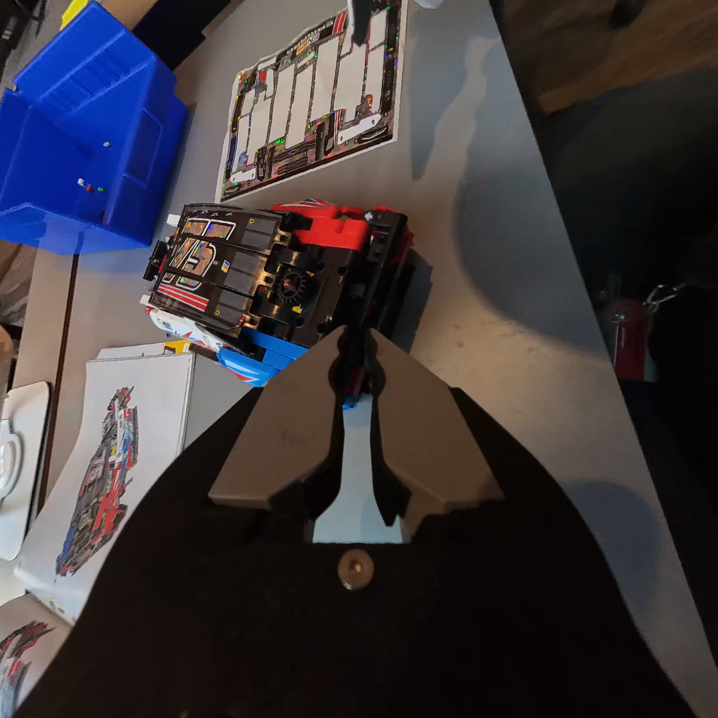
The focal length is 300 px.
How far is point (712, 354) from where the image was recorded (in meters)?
0.151

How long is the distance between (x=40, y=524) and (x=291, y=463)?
419mm

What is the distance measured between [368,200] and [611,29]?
45.28 inches

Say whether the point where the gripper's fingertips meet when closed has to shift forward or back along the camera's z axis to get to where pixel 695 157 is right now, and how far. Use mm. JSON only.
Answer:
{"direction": "forward", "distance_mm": 38}

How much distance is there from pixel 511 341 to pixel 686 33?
1.171 metres

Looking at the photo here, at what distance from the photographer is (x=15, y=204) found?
43.5 cm

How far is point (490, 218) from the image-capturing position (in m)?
0.179

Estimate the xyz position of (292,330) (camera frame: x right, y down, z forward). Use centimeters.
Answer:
(-3.7, -1.6, 16.7)

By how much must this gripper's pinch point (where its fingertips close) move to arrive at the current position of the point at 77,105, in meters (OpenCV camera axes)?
(-0.389, -0.335, 0.264)

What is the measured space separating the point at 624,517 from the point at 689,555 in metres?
0.058

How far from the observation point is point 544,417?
14.9 centimetres

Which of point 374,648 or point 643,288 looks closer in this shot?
point 374,648

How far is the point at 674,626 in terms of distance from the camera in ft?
0.384

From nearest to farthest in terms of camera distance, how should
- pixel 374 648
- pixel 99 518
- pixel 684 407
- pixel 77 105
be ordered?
pixel 374 648 → pixel 684 407 → pixel 99 518 → pixel 77 105

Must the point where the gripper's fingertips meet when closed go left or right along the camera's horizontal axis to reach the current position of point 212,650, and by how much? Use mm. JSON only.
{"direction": "left", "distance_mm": 20}

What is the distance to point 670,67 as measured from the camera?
2.358 ft

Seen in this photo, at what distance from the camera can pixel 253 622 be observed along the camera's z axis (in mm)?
44

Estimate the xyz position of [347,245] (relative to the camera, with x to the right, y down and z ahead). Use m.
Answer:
(-0.006, -0.060, 0.159)

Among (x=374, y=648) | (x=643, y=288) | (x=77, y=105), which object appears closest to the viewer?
(x=374, y=648)

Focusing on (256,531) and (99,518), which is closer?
(256,531)

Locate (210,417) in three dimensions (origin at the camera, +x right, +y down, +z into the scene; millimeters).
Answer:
(-128, 51, 260)

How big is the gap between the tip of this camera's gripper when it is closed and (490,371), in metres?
0.076

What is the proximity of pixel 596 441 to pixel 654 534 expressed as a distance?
0.128ft

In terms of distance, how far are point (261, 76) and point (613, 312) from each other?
39.4 cm

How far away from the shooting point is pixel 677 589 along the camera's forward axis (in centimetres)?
11.8

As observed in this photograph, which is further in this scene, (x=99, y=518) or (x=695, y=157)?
(x=99, y=518)

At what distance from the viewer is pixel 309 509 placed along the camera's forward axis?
7.1 centimetres
